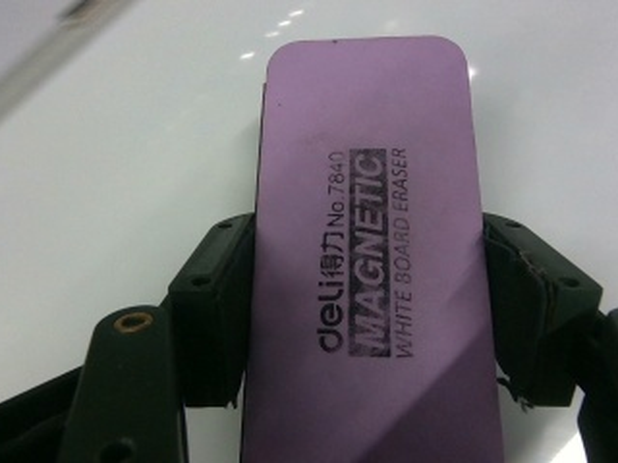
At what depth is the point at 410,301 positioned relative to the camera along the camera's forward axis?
79mm

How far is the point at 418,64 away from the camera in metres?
0.093

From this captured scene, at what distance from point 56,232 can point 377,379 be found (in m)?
0.125

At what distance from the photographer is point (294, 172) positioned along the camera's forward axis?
0.292ft

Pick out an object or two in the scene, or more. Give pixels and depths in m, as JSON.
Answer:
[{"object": "purple magnetic whiteboard eraser", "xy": [369, 251], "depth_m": 0.082}]

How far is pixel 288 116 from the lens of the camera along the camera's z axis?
0.093 m

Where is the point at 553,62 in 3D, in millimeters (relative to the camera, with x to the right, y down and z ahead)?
(76, -52, 126)

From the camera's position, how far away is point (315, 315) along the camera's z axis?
80 millimetres

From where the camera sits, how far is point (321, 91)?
9.4cm

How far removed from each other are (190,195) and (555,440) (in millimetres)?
124

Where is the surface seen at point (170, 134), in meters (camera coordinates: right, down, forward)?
(-0.048, -0.034, 0.149)

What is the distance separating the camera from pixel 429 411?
2.90 inches

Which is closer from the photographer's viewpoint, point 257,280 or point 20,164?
point 257,280

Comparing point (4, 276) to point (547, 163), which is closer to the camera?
point (547, 163)

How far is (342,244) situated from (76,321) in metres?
0.100

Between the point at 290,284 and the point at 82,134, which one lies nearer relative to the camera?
the point at 290,284

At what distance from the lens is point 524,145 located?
12.1 centimetres
